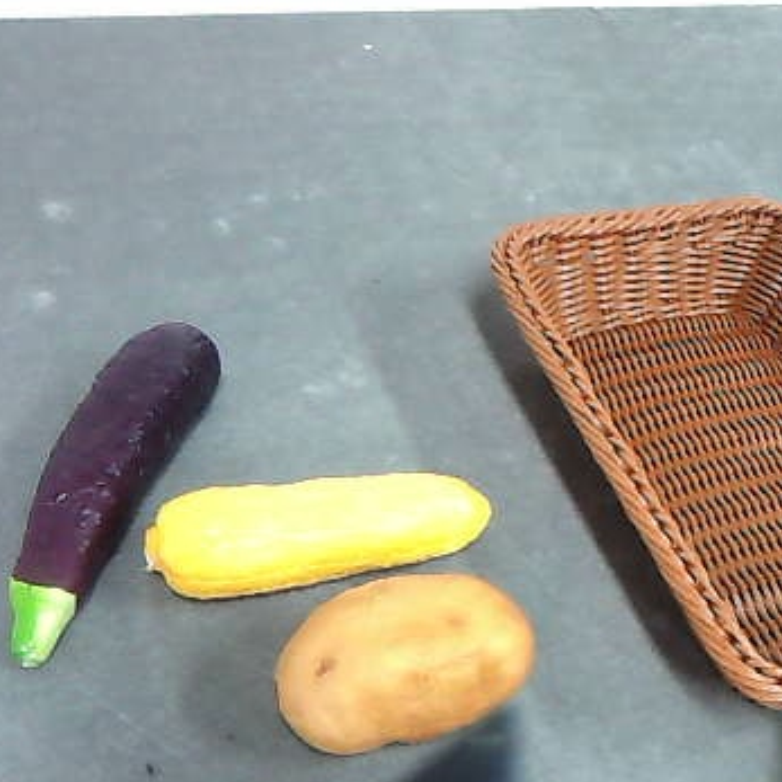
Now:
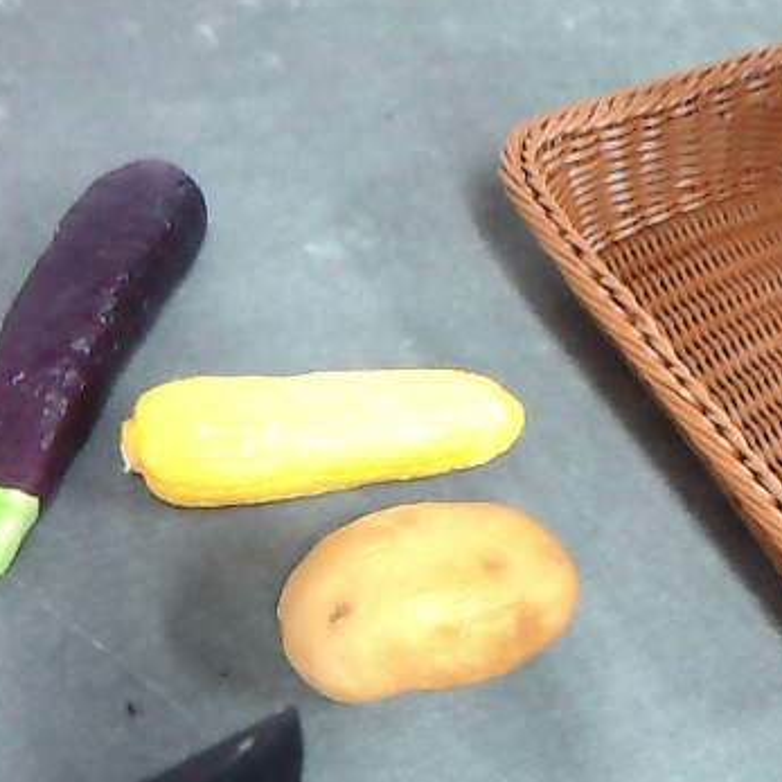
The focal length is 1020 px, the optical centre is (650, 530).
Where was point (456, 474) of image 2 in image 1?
[432, 561]
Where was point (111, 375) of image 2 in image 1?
[138, 498]
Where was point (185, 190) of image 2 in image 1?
[201, 345]
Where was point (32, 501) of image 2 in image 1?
[70, 597]
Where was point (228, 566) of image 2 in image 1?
[235, 648]
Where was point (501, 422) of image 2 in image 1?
[470, 513]
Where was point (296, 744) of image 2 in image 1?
on the gripper
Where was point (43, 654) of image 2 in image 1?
[77, 726]
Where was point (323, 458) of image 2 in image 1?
[314, 549]
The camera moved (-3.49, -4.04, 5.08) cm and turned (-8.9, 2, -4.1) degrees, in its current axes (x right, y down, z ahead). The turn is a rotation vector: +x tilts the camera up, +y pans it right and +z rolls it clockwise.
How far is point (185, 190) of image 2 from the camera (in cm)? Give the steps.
Same point in image 1: (201, 345)
Lens distortion: small
Without the rotation = (201, 345) rotated by (8.9, -2, 4.1) degrees = (158, 135)
Disparity in y = 135 - 190 = -55 px
Pixels from centre = 135 - 530 = -395 px
Depth = (focal length × move down - pixels from centre × move ahead) / disparity = (1020 × (-4.04) - (-395) × 5.08) / (-55) = (-4120.8 - (-2006.6)) / (-55) = -2114.2 / (-55) = 38.4 cm
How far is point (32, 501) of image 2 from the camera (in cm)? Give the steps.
Same point in image 1: (70, 597)
Lens distortion: small
Without the rotation = (70, 597) rotated by (8.9, -2, 4.1) degrees = (21, 394)
Disparity in y = 394 - 501 = -107 px
Pixels from centre = 394 - 530 = -136 px
Depth = (focal length × move down - pixels from centre × move ahead) / disparity = (1020 × (-4.04) - (-136) × 5.08) / (-107) = (-4120.8 - (-690.88)) / (-107) = -3429.92 / (-107) = 32.1 cm
